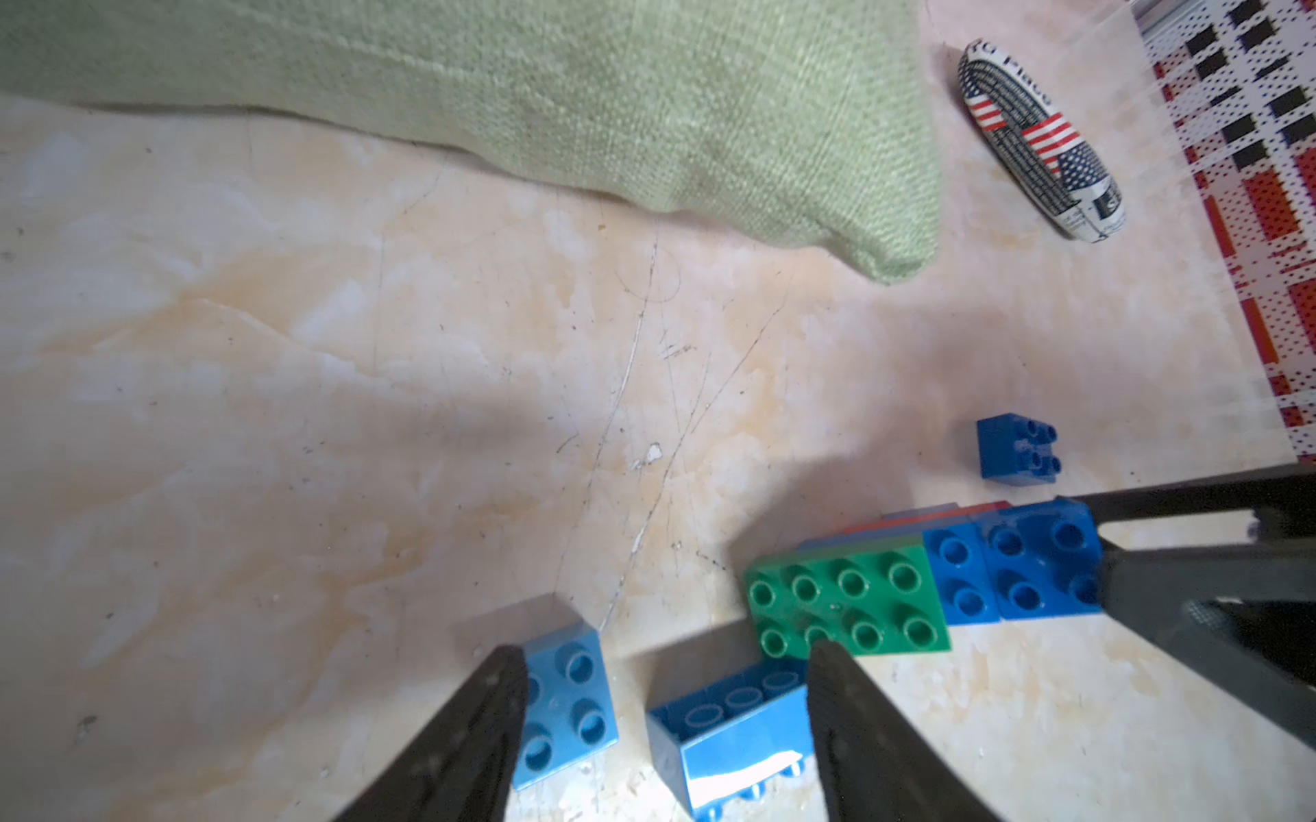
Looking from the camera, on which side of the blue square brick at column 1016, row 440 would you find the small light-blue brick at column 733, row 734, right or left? left
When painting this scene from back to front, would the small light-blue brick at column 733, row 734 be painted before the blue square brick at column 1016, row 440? no
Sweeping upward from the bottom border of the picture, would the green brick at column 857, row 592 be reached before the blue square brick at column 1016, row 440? yes
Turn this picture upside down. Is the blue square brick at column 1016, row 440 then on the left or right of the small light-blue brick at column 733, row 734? left
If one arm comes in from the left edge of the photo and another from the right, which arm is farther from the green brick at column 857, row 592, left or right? left
